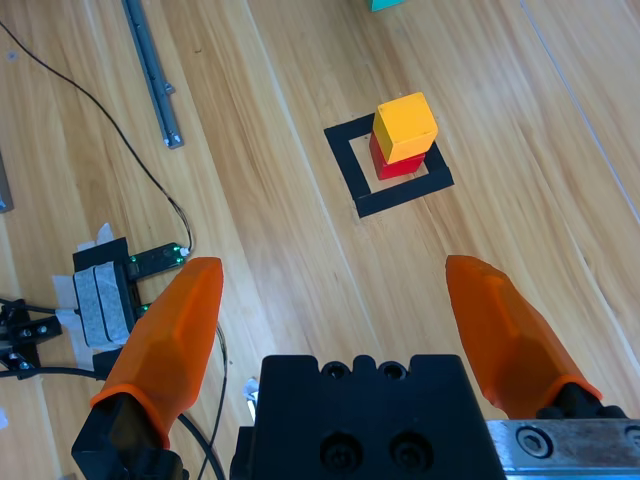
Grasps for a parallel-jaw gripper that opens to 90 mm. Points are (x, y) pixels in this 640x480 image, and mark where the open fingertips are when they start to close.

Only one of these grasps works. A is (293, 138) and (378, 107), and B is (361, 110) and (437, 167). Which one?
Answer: B

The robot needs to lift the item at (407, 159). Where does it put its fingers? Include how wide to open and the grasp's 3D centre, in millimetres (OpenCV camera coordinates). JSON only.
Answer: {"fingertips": [[356, 143], [445, 130]], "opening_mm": 81, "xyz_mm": [73, -100, 352]}

